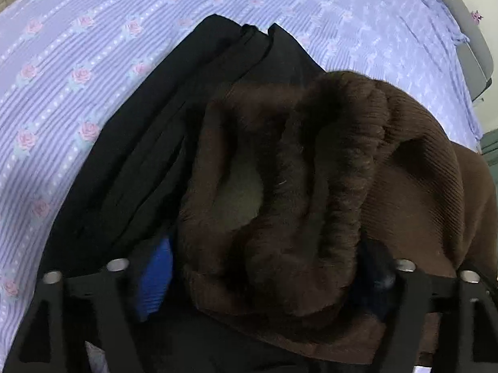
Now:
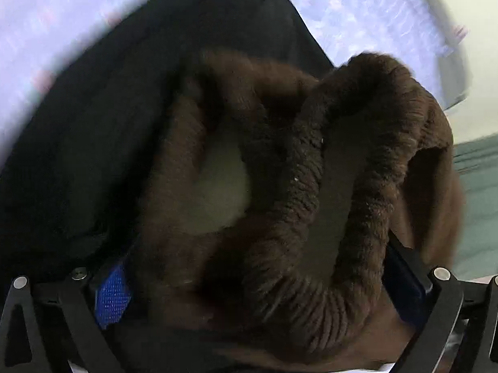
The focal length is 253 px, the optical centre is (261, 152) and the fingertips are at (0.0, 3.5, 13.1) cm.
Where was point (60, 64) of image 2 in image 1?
[102, 115]
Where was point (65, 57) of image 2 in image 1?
[106, 108]
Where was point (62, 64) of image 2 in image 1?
[104, 115]
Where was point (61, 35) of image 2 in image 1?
[99, 90]
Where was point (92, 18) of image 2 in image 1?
[124, 72]
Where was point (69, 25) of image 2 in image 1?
[104, 81]
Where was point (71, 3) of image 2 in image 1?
[101, 59]
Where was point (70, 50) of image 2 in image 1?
[110, 102]
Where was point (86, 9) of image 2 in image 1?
[116, 64]
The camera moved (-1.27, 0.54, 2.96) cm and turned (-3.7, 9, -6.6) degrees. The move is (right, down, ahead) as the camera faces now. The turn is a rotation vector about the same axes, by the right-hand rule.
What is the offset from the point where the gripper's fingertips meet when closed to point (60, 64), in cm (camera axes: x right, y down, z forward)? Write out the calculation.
In image 1: (102, 115)
Lens distortion: too large to triangulate
Estimated depth: about 14.1 cm
Right of the camera: about -15.7 cm
Down from the camera: about -6.9 cm
Offset = (right, down, depth) - fingertips = (-15.7, -6.9, 14.1) - (0.0, 3.5, 13.1) = (-15.7, -10.4, 1.0) cm
Would closing now pinch that exact spot? no
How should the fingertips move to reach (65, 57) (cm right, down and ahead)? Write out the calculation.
In image 1: (106, 108)
Lens distortion: too large to triangulate
Estimated depth: about 14.5 cm
Right of the camera: about -15.6 cm
Down from the camera: about -7.6 cm
Offset = (right, down, depth) - fingertips = (-15.6, -7.6, 14.5) - (0.0, 3.5, 13.1) = (-15.6, -11.1, 1.4) cm
Would closing now pinch that exact spot? no
